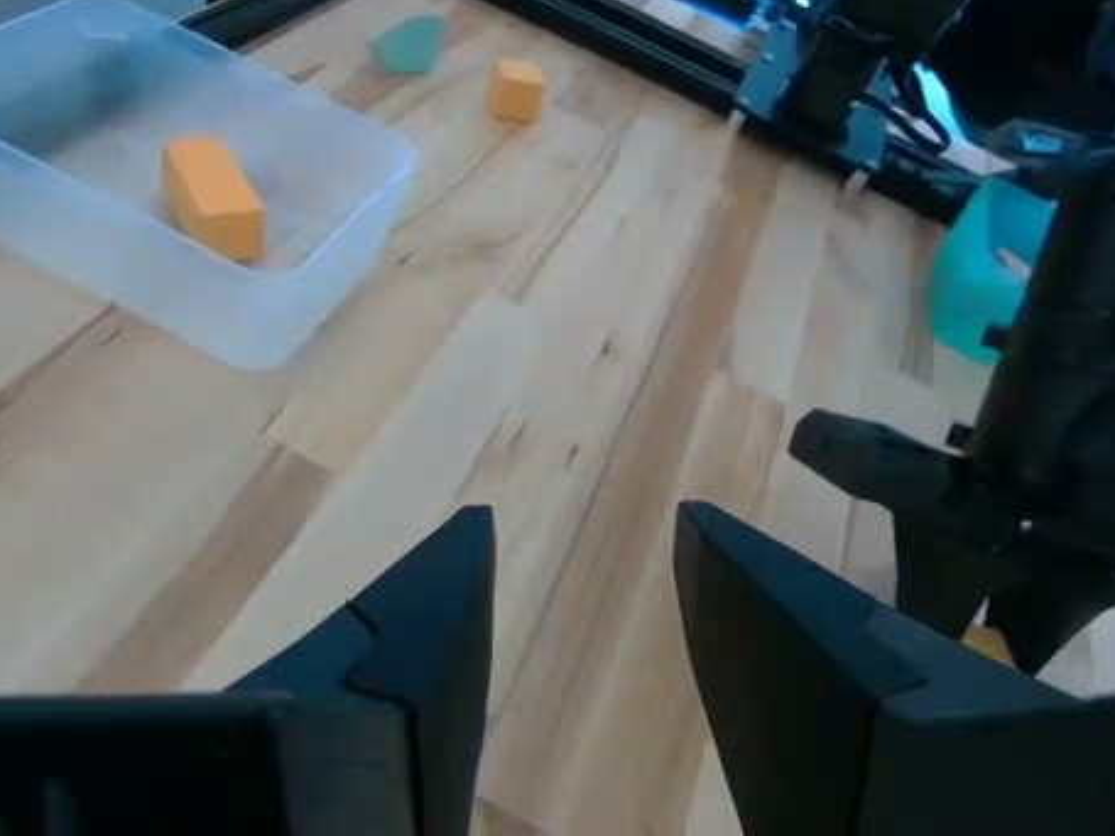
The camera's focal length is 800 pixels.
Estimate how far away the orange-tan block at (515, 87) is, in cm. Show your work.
Real size ≈ 4.1 cm
Edges: (515, 60), (515, 121)
Size in the image = 121 - 60 = 61 px
Depth = focal length * real size / size in the image = 800 * 4.1 / 61 = 53.8 cm
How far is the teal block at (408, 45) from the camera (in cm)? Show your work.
Real size ≈ 5.3 cm
Edges: (371, 45), (442, 45)
Size in the image = 442 - 371 = 71 px
Depth = focal length * real size / size in the image = 800 * 5.3 / 71 = 59.7 cm
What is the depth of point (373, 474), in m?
0.34
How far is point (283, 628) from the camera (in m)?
0.28
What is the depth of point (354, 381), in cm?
36.5
